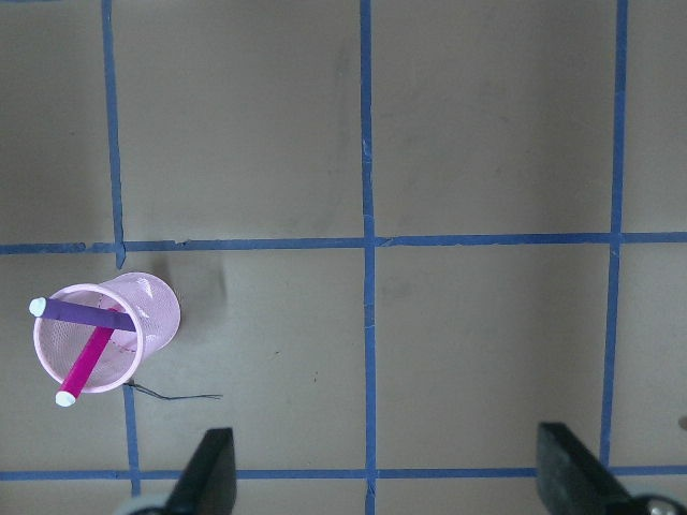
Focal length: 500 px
Q1. you're the gripper. is the pink pen less than 20 cm from your fingertips? True or false?
A1. False.

